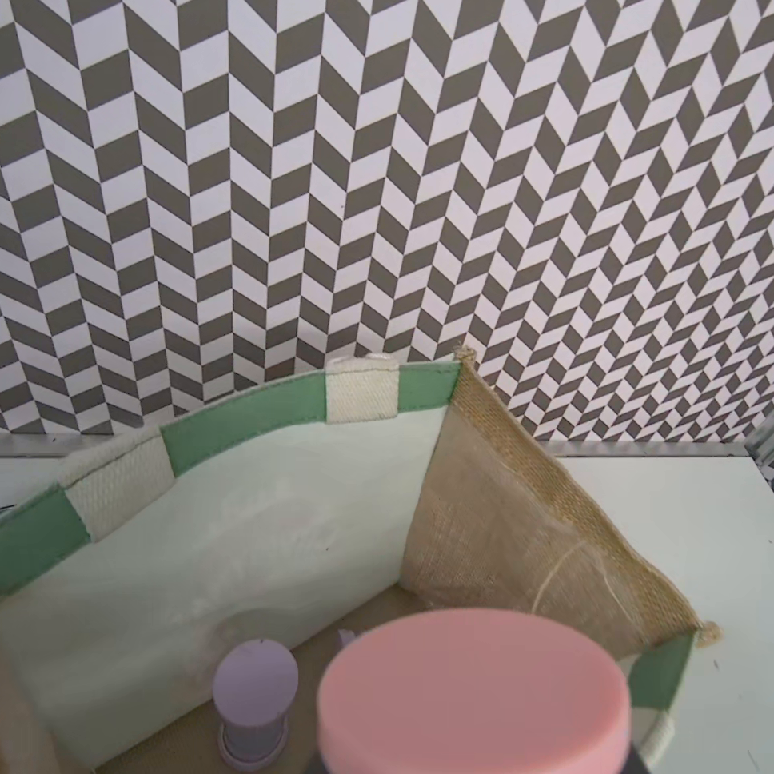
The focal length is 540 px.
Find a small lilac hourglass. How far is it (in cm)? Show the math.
Position in the image: (254, 706)
Edge pixels: (215, 706), (290, 706)
Span in the image = 290 - 215 = 75 px
Real span: about 3.9 cm
Distance = focal length * real span / span in the image = 540 * 3.9 / 75 = 28.1 cm
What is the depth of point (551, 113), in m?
0.369
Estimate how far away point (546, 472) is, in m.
0.283
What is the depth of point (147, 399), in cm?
46.9
